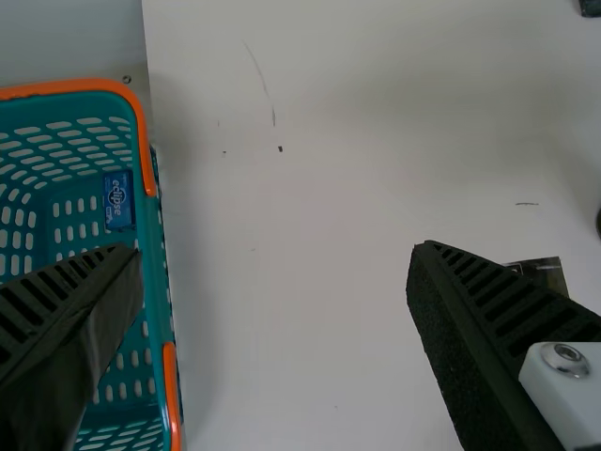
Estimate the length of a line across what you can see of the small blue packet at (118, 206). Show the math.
True size ≈ 8.0 cm
Edges: (117, 171), (120, 230)
Size in pixels = √((120 - 117)² + (230 - 171)²) = 59 px
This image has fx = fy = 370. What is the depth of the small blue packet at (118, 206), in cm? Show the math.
Depth = focal length · true size / size in pixels = 370 · 8.0 / 59 = 50.2 cm
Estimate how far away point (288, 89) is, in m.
0.390
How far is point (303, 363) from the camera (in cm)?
34.3
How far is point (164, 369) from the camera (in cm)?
28.3
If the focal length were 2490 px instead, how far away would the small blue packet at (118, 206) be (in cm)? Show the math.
Depth = focal length · true size / size in pixels = 2490 · 8.0 / 59 = 337.6 cm
